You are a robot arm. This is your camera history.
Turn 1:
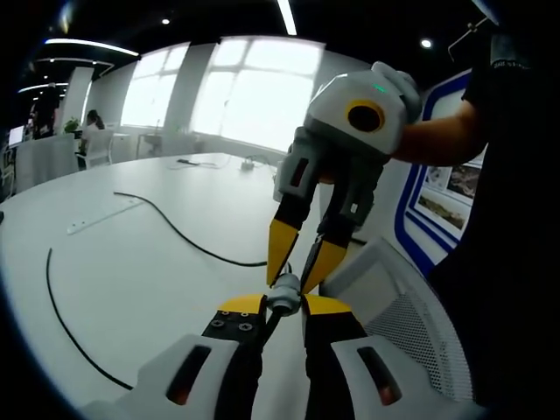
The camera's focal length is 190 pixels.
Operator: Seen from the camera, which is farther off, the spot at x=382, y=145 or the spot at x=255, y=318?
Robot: the spot at x=382, y=145
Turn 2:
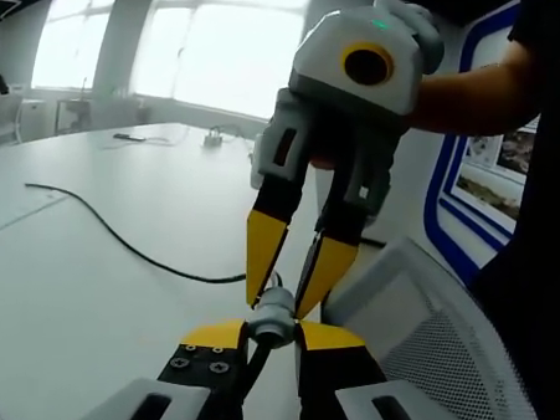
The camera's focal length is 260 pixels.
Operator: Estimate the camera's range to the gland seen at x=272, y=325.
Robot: 4.4 inches
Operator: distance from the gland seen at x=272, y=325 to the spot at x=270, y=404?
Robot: 7.1 inches
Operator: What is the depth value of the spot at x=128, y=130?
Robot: 52.4 inches
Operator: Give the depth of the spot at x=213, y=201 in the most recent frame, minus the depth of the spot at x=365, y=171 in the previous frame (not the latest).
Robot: 20.5 inches
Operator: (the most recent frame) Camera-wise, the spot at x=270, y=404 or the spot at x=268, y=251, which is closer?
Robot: the spot at x=268, y=251
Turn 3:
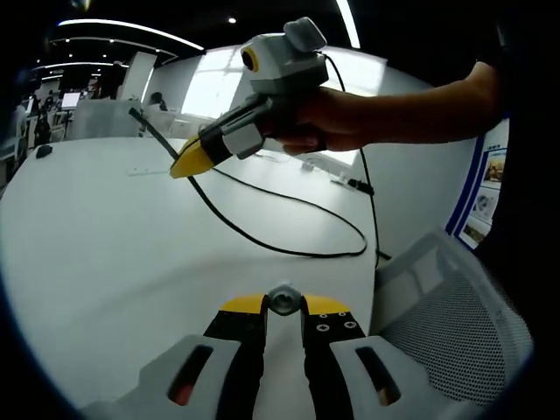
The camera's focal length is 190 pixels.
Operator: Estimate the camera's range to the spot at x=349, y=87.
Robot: 80.5 inches
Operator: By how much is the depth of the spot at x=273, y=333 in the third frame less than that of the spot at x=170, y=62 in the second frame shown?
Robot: 85.7 inches
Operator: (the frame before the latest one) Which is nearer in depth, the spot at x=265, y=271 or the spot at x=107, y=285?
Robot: the spot at x=265, y=271
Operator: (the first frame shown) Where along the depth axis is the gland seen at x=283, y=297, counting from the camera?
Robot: 4.3 inches
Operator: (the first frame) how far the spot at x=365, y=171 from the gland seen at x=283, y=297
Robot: 4.9 inches
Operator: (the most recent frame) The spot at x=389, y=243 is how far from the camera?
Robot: 86.0 inches
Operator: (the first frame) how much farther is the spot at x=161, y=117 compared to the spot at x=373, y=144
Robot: 99.0 inches
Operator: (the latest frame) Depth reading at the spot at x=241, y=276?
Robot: 9.0 inches
